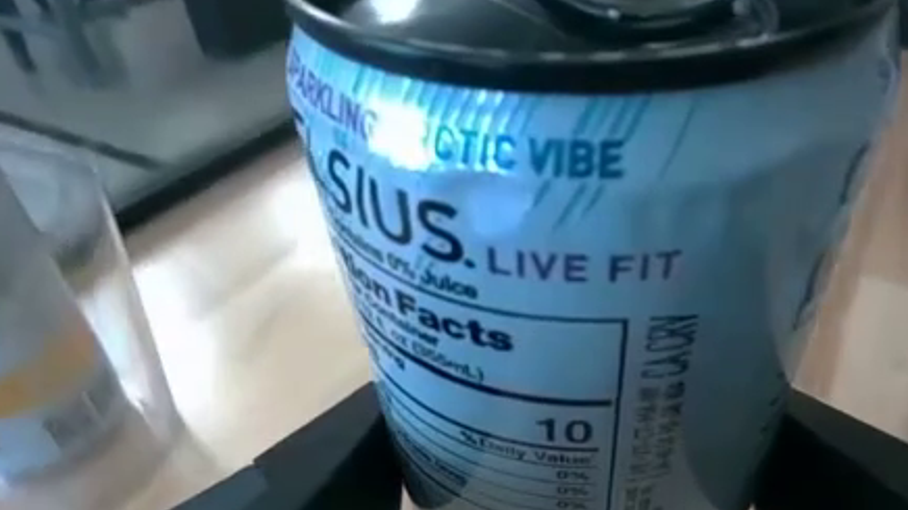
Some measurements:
Please report the up or down distance, in the wrist camera image, between the gripper's pointing line and the can at x=590, y=84. Measure in centimetres. Tell me briefly.
Answer:
About 5.3 cm up.
